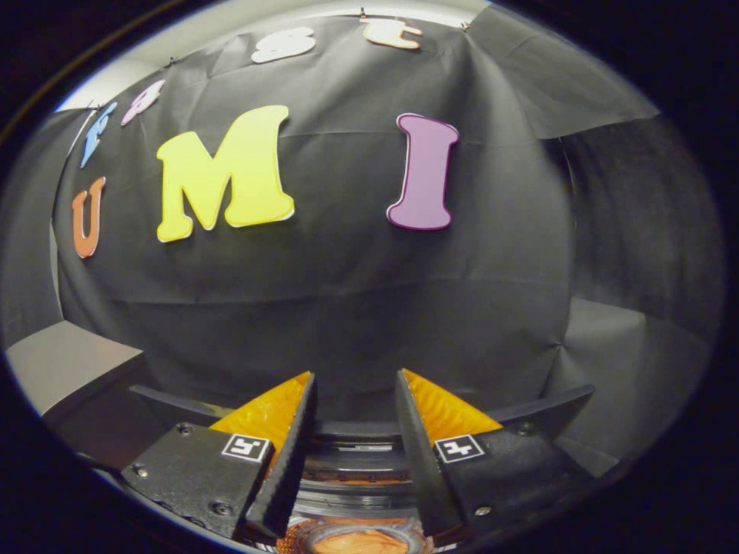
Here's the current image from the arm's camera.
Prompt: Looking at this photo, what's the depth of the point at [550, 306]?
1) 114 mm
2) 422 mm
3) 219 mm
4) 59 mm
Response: 2)

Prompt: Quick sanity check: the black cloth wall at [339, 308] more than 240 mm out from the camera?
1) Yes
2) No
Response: 1)

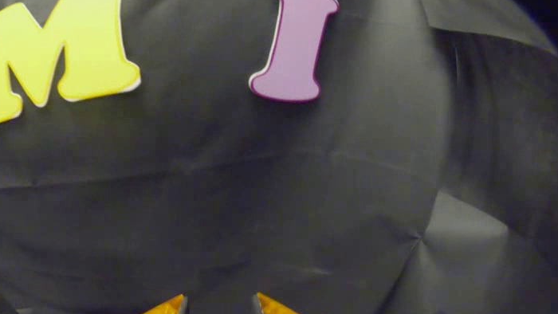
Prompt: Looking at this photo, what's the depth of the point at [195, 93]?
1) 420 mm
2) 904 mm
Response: 1)

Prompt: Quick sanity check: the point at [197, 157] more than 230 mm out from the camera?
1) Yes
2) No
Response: 1)

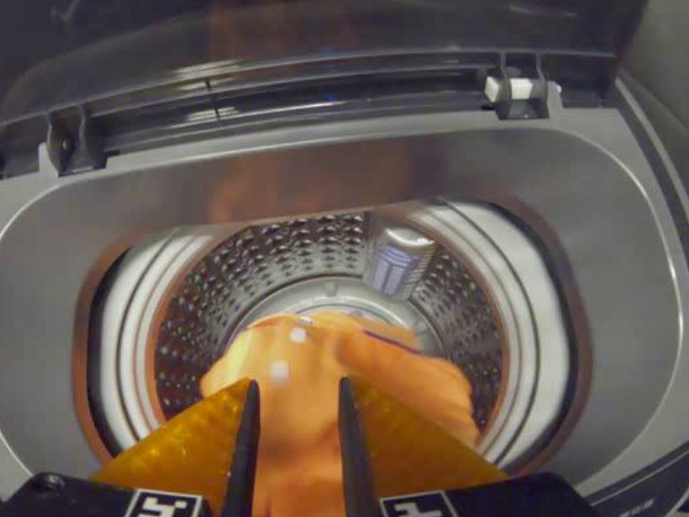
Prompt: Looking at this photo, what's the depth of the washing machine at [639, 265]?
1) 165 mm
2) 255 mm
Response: 1)

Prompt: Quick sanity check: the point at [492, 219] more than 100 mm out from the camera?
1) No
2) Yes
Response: 2)

